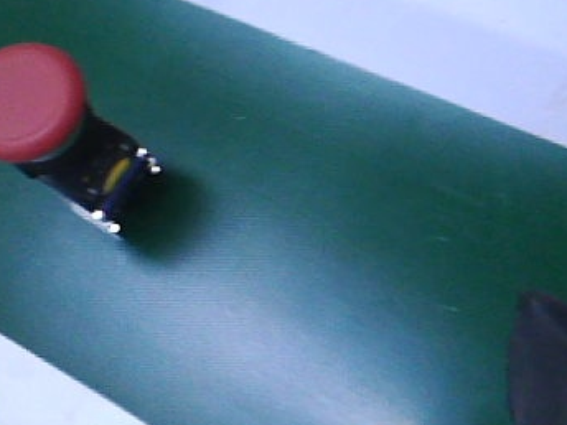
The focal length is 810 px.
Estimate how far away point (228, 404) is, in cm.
26.3
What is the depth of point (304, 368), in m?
0.263
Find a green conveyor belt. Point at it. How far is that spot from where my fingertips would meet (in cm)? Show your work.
Where the fingertips would meet: at (261, 363), depth ≈ 11.7 cm
Green conveyor belt: at (302, 312), depth ≈ 27.0 cm
Ahead = object depth − fingertip depth = 27.0 − 11.7 = 15.3 cm
Right of the fingertips ≈ 1.8 cm
Down from the fingertips ≈ 2.5 cm
Distance = √(ahead² + right² + down²) = √(15.3² + 1.8² + 2.5²) = 15.6 cm
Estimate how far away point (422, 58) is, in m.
0.373
